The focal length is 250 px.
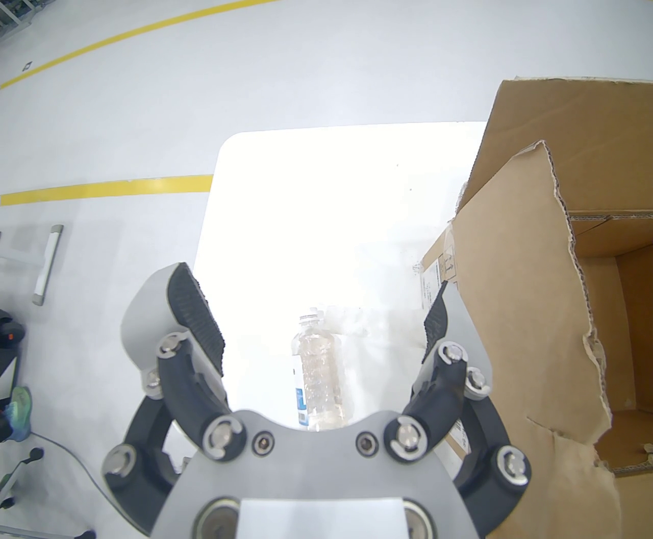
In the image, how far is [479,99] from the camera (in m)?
1.10

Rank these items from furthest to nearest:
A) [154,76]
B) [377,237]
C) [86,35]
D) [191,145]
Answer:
[86,35] > [154,76] > [191,145] > [377,237]

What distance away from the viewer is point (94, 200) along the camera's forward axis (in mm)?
1359

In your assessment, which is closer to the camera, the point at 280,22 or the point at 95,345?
the point at 95,345

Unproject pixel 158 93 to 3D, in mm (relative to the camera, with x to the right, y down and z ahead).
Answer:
(-1023, -1146, 1471)

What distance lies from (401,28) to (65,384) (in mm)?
2616

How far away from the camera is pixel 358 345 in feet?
1.25

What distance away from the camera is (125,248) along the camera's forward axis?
48.95 inches

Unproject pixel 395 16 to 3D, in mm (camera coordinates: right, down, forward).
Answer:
(447, -1489, 1305)

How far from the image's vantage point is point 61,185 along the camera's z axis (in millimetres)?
1443

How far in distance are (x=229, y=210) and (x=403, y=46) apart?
148.7 cm

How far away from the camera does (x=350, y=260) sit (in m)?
0.41

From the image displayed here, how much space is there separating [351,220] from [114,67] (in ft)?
8.04

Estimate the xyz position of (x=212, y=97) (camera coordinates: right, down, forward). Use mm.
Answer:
(-620, -1023, 1377)

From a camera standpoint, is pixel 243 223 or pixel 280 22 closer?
pixel 243 223

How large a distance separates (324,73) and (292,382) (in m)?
1.54

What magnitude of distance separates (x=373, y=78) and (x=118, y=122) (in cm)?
159.7

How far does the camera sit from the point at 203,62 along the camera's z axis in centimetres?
146.6

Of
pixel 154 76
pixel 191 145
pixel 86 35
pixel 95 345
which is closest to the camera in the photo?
pixel 95 345

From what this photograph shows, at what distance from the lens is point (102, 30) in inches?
71.40

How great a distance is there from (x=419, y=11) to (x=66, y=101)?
8.352ft

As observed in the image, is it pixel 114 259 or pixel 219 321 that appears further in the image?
pixel 114 259

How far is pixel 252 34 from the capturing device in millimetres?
1451
